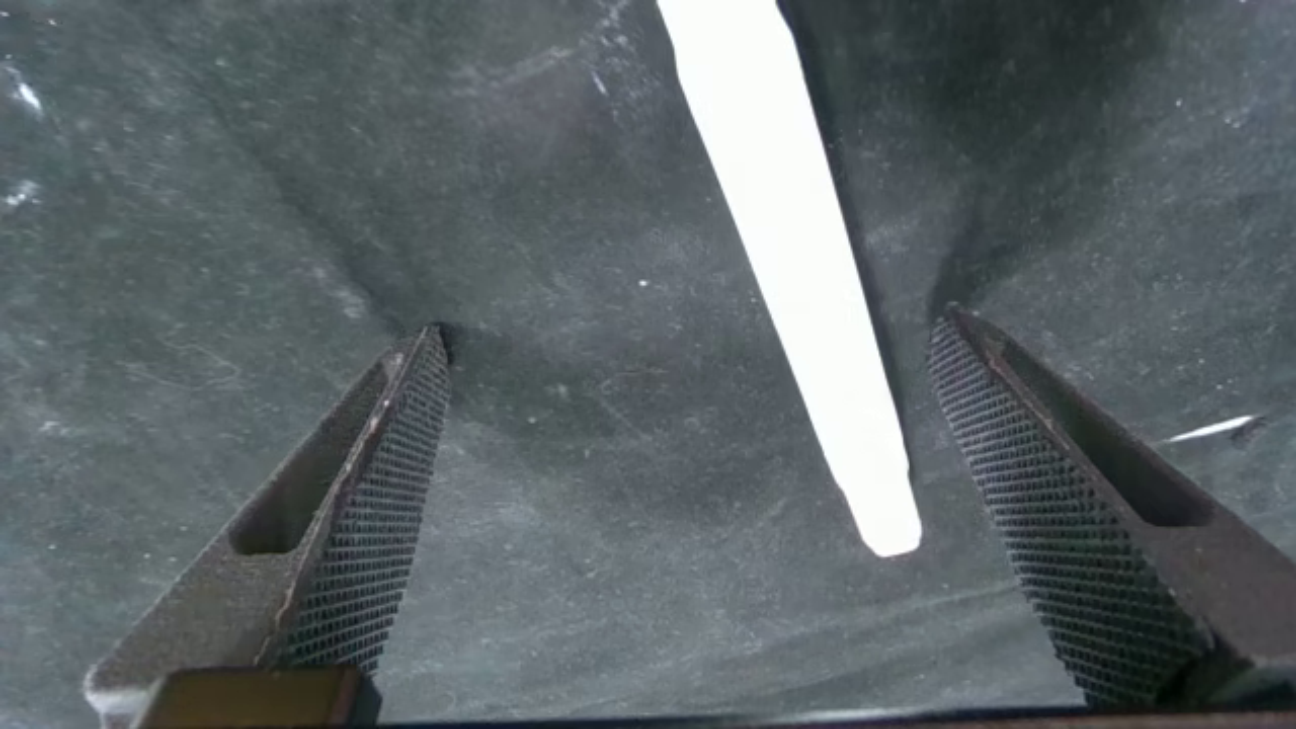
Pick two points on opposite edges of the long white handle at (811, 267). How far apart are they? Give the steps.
True size ~ 1.7 cm
Endpoints: (758, 285), (854, 253)
Size in pixels = sqrt((854 - 758)**2 + (285 - 253)**2) = 101 px
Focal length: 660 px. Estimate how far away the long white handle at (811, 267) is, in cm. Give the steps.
Depth = focal length * true size / size in pixels = 660 * 1.7 / 101 = 11.1 cm
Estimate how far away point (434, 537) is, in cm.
14.4
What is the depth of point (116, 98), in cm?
8.5
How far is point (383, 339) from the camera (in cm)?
11.1
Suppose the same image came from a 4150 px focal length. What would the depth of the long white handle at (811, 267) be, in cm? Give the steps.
Depth = focal length * true size / size in pixels = 4150 * 1.7 / 101 = 69.9 cm
